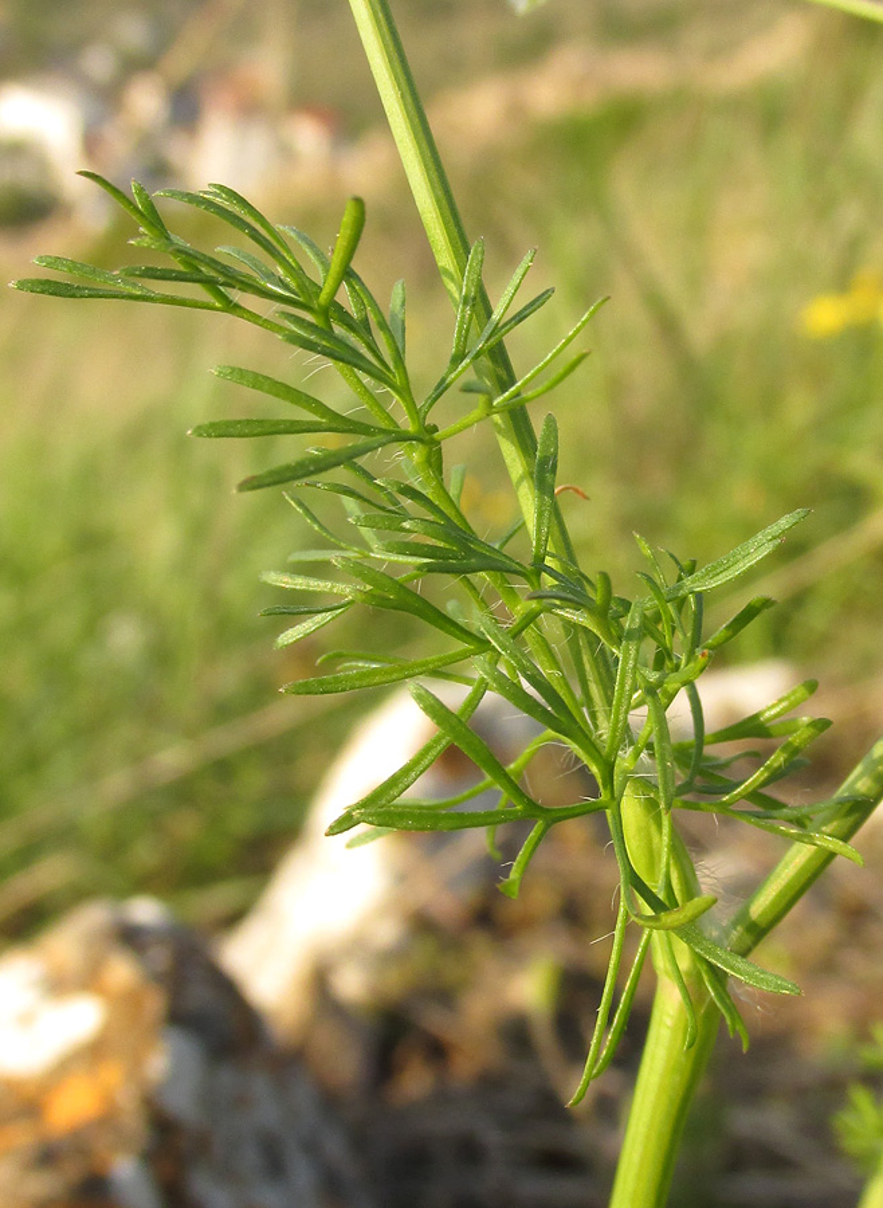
1. Length of the blurred white object at pixel column 373, row 875?
(A) 9.4 cm
(B) 15.0 cm
(B)
